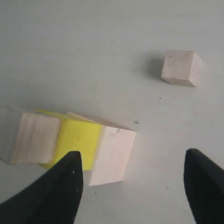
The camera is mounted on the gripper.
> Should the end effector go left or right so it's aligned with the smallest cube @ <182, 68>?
right
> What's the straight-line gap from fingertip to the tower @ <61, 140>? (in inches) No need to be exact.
Roughly 6 inches.
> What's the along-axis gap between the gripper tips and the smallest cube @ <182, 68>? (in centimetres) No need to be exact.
About 19 centimetres.
